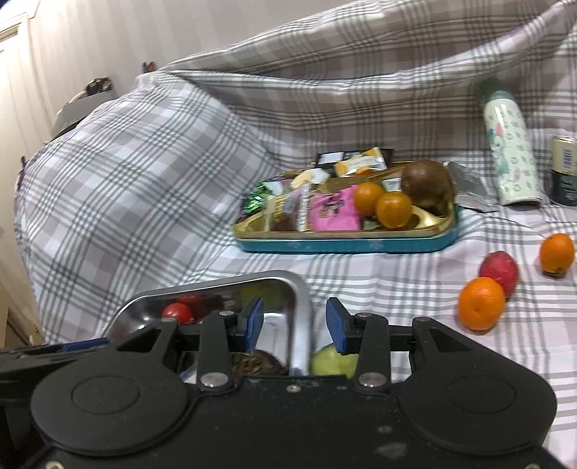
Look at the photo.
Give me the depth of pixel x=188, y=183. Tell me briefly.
Approximately 409 mm.
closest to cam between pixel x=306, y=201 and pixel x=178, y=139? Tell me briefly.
Pixel x=306, y=201.
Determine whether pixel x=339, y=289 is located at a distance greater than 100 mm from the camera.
yes
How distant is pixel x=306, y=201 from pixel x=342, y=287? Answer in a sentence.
They're about 117 mm apart.
